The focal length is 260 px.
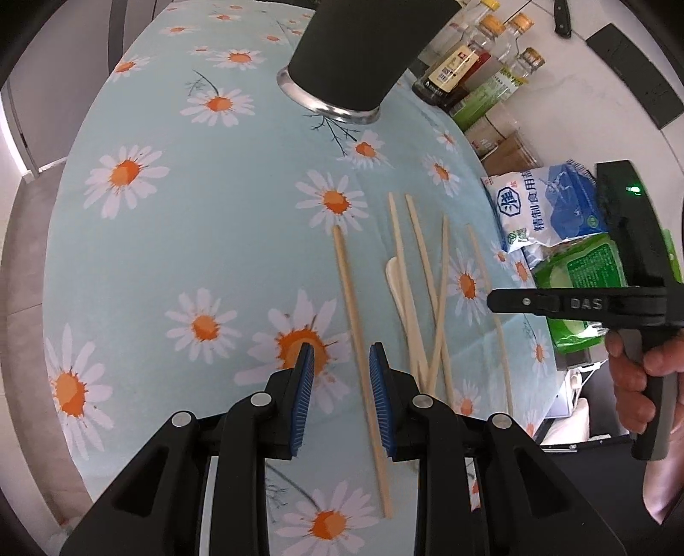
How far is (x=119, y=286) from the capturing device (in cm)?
9.9

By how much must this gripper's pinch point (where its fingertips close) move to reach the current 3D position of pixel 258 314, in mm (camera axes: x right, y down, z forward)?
(-44, -20, 1)

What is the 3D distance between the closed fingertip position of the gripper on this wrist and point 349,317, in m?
0.028

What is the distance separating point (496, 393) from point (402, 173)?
0.218 m

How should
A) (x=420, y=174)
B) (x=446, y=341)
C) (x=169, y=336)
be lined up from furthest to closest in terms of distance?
(x=420, y=174) → (x=446, y=341) → (x=169, y=336)

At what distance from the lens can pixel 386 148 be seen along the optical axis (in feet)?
0.751

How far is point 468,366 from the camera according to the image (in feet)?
0.611

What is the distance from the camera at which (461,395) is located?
0.174 metres

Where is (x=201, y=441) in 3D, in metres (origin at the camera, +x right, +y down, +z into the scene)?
(-0.044, 0.048, 0.062)

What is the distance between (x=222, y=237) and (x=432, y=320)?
0.149m

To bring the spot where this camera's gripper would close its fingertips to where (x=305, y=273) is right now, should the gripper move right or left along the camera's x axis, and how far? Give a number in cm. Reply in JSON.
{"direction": "left", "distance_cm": 2.2}

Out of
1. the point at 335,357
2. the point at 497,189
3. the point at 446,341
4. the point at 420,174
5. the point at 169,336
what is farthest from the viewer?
the point at 497,189

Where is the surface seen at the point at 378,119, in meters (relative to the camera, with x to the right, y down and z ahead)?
(0.038, -0.182, 0.246)

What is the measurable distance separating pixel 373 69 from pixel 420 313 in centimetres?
20.9

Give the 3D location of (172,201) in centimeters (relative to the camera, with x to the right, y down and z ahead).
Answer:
(-10.0, -4.9, 12.5)

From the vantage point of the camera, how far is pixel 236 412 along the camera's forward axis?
0.069 m

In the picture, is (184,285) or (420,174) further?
(420,174)

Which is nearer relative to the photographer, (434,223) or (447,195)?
(434,223)

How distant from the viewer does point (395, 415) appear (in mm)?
74

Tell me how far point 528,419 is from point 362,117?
1.194 ft

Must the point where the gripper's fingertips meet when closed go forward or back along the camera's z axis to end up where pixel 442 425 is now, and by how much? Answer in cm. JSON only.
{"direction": "back", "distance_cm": 6.6}

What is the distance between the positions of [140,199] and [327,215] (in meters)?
0.123

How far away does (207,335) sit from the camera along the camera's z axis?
0.379ft

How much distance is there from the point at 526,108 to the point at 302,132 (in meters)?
0.371

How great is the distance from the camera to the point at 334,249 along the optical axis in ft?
0.540

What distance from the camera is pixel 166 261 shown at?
0.116 m

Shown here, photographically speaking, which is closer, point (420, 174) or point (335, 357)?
point (335, 357)
